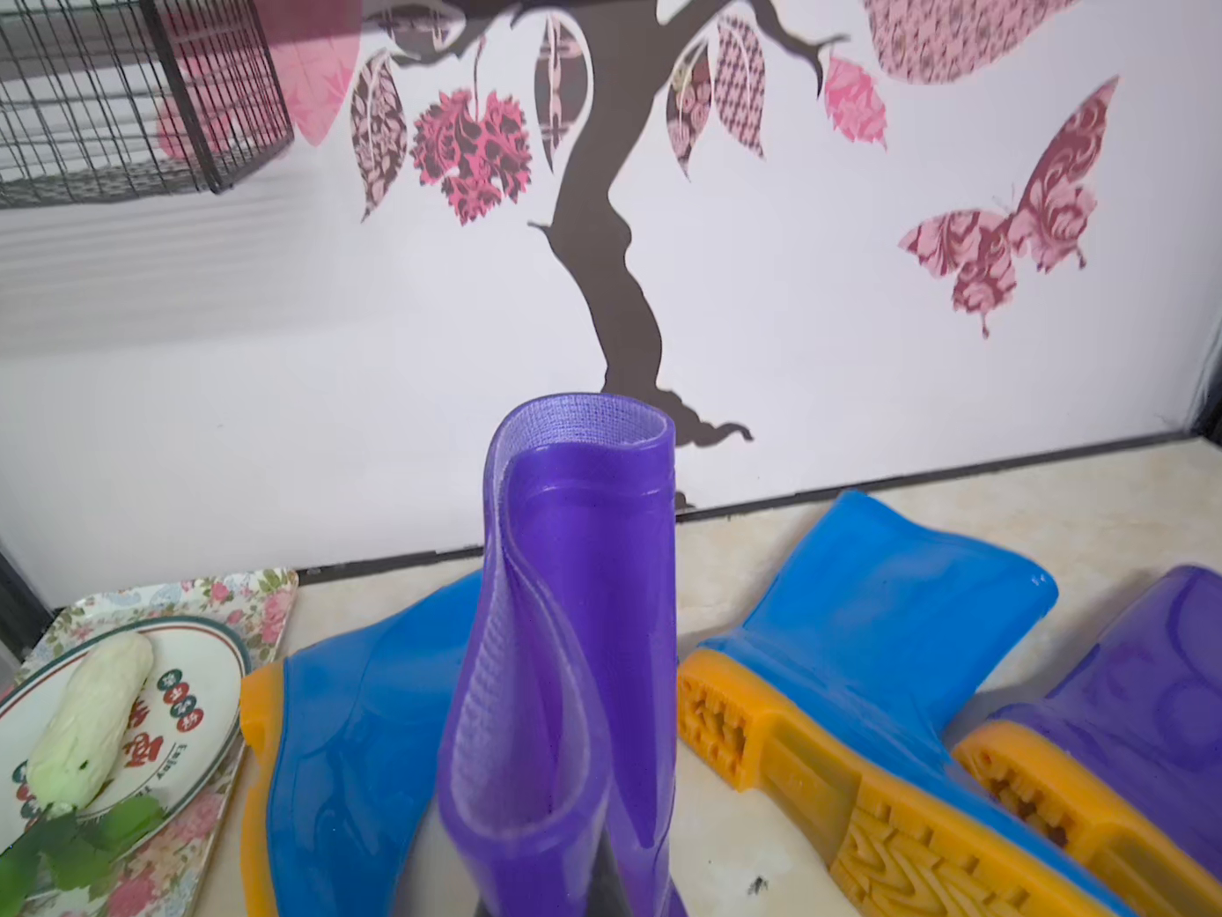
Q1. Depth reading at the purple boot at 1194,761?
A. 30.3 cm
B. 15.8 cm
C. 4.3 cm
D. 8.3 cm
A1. A. 30.3 cm

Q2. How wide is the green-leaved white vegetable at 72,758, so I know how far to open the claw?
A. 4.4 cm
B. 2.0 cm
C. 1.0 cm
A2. A. 4.4 cm

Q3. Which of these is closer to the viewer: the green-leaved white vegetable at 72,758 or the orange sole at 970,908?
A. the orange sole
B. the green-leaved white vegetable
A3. A. the orange sole

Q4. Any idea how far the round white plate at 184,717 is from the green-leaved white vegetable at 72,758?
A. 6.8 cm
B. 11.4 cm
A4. A. 6.8 cm

